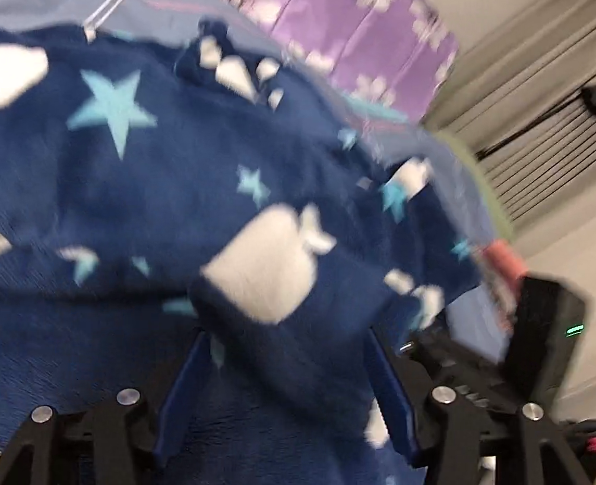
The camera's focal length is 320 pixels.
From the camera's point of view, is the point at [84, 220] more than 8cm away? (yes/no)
yes
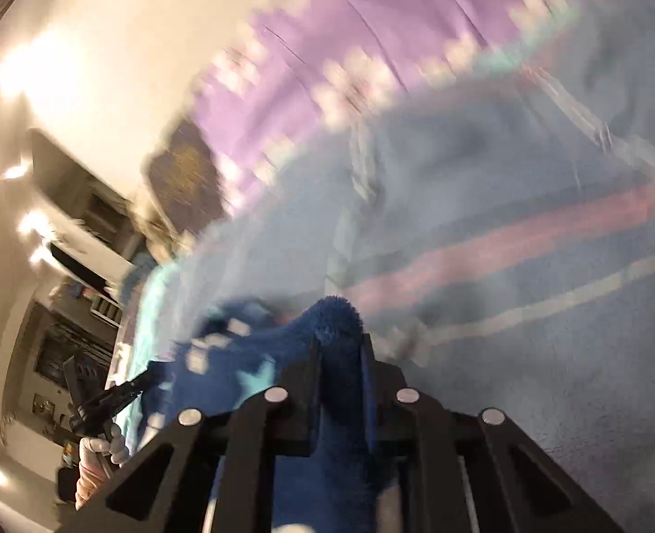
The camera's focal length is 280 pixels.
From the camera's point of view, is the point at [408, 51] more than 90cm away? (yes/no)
no
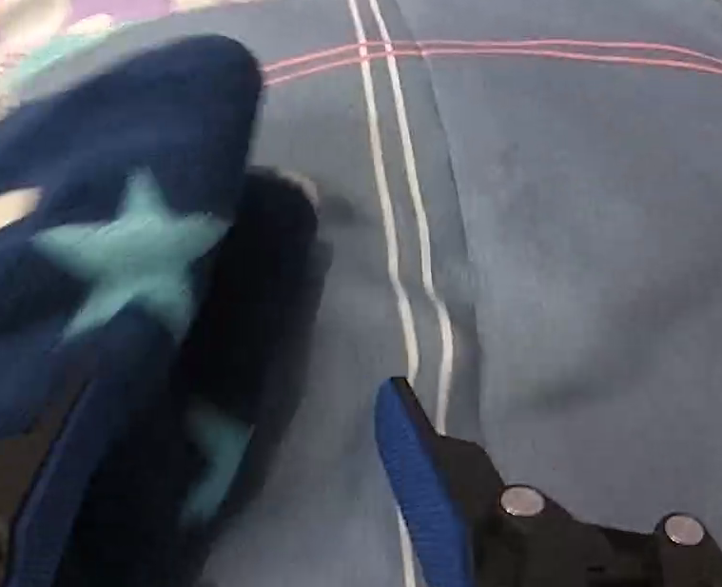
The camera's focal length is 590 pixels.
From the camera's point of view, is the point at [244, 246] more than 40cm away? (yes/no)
no
